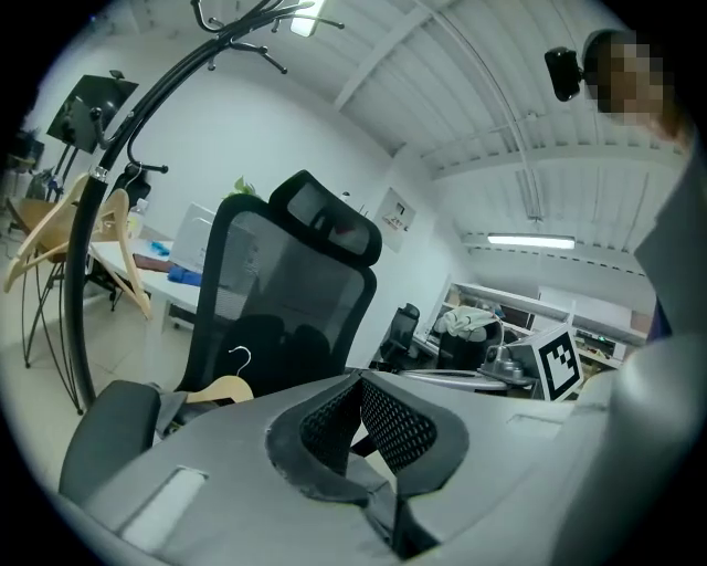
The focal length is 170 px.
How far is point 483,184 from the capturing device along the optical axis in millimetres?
1619

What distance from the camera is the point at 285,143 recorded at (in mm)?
1232

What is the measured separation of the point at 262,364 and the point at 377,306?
5.226 feet

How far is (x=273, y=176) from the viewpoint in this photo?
127.0cm

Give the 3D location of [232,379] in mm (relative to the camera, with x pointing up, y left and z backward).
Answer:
(-199, 260, -276)

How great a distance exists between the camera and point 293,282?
412 millimetres

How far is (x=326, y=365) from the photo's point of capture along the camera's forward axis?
468 millimetres

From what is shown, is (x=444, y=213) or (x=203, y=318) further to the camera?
(x=444, y=213)

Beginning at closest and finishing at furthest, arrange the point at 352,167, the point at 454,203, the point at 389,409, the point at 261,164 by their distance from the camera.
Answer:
the point at 389,409 → the point at 261,164 → the point at 352,167 → the point at 454,203

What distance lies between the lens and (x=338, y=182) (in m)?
1.539

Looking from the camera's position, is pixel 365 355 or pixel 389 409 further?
pixel 365 355

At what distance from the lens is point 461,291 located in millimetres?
2706

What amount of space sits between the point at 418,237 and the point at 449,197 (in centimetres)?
101.5

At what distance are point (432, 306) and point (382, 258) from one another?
4.852ft

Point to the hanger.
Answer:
(220, 390)

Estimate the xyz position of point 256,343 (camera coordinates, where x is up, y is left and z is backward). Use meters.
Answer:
(-0.134, 0.229, -0.341)

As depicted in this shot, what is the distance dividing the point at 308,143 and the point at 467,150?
1698mm

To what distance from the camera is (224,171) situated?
3.484ft
